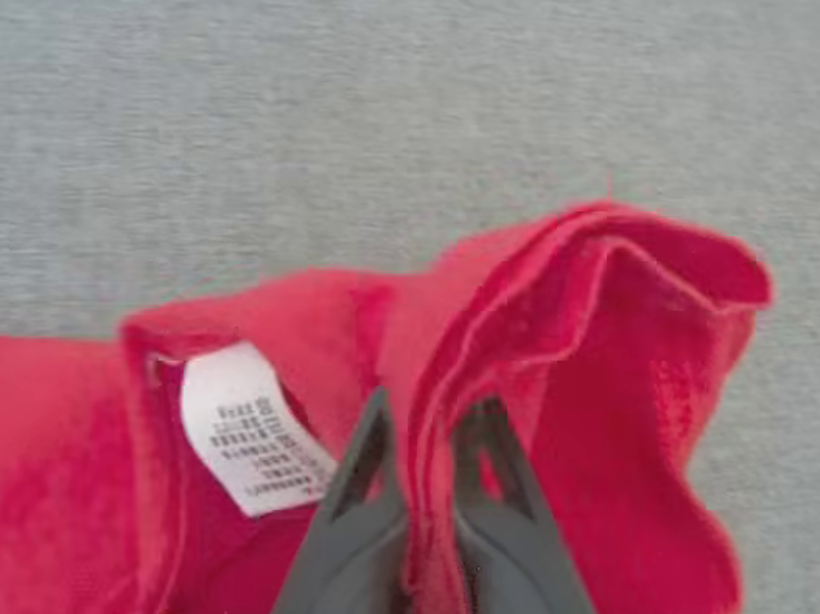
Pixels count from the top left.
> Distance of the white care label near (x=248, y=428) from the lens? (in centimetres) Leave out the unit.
12.5
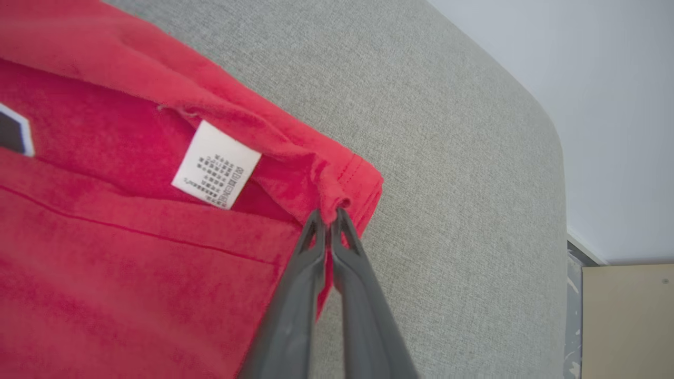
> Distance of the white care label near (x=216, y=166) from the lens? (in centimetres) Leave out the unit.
11.4
